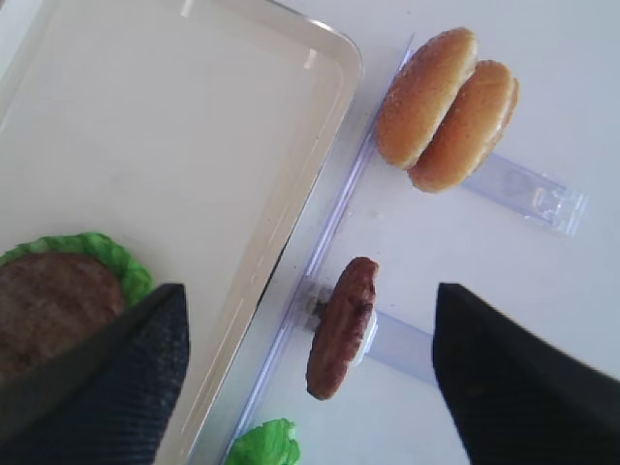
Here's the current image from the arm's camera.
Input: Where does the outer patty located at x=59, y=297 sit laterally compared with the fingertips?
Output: left 16.1 cm
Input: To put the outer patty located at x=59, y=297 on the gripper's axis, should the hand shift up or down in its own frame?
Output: down
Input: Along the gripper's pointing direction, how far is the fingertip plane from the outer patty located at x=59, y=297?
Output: about 16.2 cm
